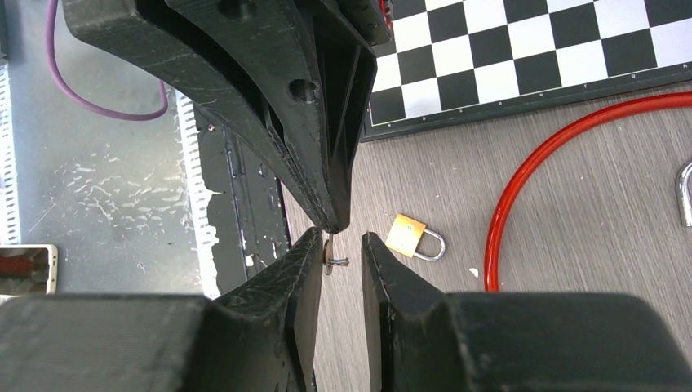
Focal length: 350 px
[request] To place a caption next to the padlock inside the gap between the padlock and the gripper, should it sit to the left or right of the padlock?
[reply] left
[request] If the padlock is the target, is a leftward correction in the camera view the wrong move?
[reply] yes
